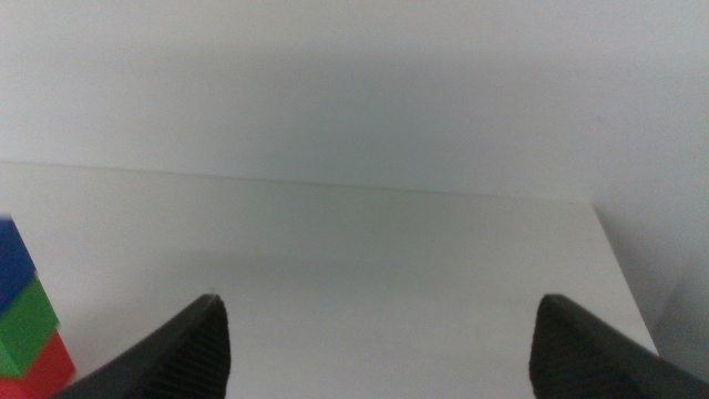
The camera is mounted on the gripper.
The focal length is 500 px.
Input: How far ahead along the tool axis is the green cube at (28, 319) from the TCP?
[A] 5 inches
[B] 11 inches
[C] 7 inches
Output: C
Input: left or right for the green cube at (28, 319)
[A] left
[B] right
Output: A
